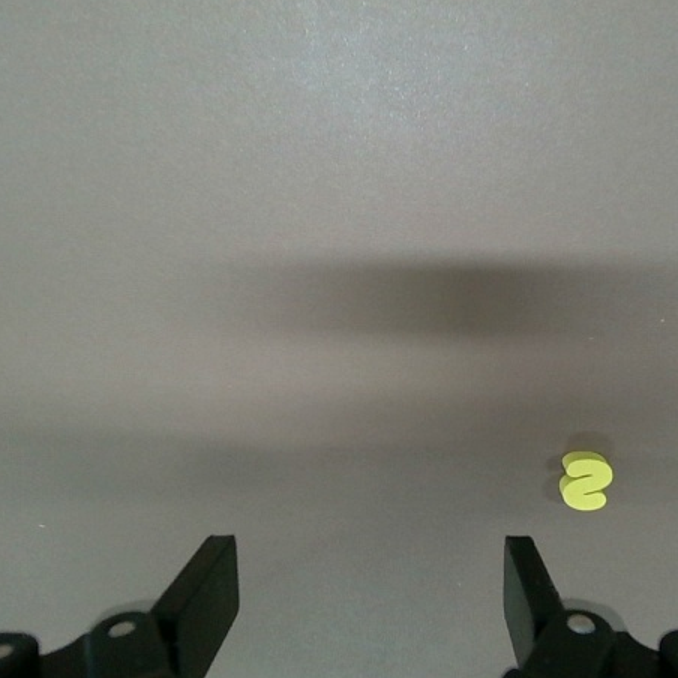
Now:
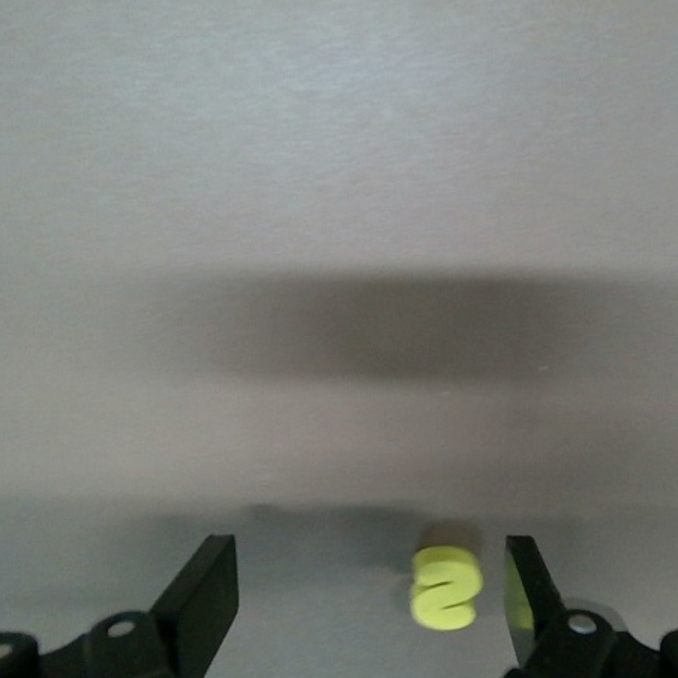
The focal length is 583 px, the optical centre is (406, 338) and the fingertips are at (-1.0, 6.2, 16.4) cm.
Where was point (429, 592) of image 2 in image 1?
[574, 482]
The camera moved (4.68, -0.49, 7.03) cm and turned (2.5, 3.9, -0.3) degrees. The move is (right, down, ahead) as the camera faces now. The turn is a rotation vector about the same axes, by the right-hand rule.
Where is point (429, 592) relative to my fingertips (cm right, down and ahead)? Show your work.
Match in image 1: (574, 482)
Lens distortion: small
Without the rotation = (574, 482) rotated by (-2.5, -3.9, 0.3) degrees = (533, 507)
Disparity in x = 533 - 429 = 104 px
Pixels from centre = 533 - 406 = 127 px
Depth = (focal length · move right - pixels from centre · move ahead) / disparity = (583 · 4.68 - 127 · 7.03) / 104 = (2728.44 - 892.81) / 104 = 1835.63 / 104 = 17.7 cm
Right of the camera = (x - centre x) · depth / focal length = (429 - 406) · 17.7 / 583 = 0.7 cm
Down from the camera = (y - centre y) · depth / focal length = (592 - 338) · 17.7 / 583 = 7.7 cm
From the fingertips = (right, down, depth) - fingertips = (0.7, 7.7, 17.7) - (-1.0, 6.2, 16.4) = (1.7, 1.5, 1.3) cm
Would the fingertips close on that exact spot? maybe
